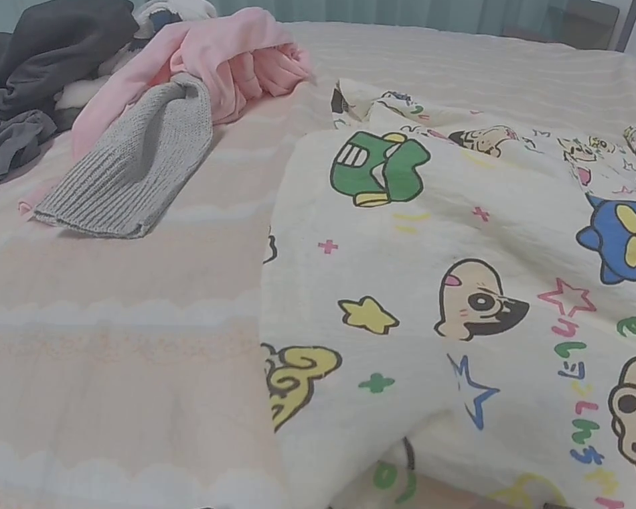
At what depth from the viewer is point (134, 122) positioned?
24.9 cm

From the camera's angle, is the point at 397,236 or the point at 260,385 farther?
the point at 397,236

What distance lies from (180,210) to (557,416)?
22.2 centimetres

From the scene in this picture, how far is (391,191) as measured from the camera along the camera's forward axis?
15.7 cm

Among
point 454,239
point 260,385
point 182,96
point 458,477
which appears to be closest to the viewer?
point 458,477

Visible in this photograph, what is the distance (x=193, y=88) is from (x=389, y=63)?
35.5 centimetres

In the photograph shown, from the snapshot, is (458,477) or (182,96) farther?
(182,96)

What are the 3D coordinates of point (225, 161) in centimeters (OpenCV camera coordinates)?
(-6.8, -6.8, 25.8)

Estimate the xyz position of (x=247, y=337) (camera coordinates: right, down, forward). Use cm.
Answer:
(-2.9, 3.3, 13.9)

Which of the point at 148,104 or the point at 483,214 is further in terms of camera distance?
the point at 148,104

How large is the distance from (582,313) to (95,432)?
0.200 meters

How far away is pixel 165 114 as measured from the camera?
0.927ft

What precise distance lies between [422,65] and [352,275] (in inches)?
21.29

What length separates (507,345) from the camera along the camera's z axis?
0.113m

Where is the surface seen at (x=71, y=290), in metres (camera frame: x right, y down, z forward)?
(-0.134, 0.013, 0.172)

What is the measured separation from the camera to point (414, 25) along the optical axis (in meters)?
1.281

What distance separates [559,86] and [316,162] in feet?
2.036

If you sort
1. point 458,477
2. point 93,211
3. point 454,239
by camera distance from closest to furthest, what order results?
point 458,477 → point 454,239 → point 93,211

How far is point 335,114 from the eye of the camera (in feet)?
1.024

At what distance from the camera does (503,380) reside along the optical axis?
103 millimetres

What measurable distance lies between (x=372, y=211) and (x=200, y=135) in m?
0.182

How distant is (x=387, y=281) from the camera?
13.4cm

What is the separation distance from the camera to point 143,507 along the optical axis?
0.294 ft
